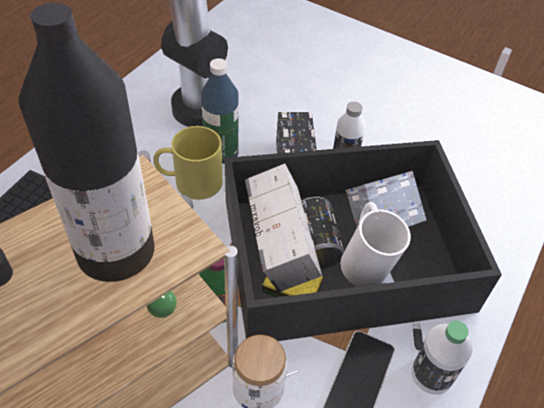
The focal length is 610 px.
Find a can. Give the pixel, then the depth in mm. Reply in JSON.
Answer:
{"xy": [323, 231], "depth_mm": 1023}

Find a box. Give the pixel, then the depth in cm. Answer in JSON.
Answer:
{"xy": [390, 198], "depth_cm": 100.6}

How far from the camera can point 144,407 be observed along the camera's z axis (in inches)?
35.30

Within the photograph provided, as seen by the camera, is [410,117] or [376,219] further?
[410,117]

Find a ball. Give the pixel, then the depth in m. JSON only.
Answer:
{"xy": [163, 305], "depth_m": 0.796}

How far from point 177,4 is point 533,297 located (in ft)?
5.455

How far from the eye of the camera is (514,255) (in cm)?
110.2

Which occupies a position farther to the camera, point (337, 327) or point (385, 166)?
point (385, 166)

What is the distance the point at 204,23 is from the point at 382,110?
1.479 ft

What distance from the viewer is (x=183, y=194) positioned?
1157mm

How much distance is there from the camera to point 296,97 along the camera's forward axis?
1355 mm

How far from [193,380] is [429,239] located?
0.495 m

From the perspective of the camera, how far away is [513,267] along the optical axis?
42.67 inches

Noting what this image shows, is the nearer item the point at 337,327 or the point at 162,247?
the point at 162,247

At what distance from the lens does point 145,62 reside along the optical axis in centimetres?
140.6

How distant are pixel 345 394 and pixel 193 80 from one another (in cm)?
66.2

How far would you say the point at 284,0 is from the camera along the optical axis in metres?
1.597

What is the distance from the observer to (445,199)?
1.087 meters

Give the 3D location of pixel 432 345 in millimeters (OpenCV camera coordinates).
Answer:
(231, 203, 860)

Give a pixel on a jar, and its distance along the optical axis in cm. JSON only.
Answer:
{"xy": [259, 373], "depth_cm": 82.8}

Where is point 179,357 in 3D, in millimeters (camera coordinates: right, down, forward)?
(-143, 237, 948)
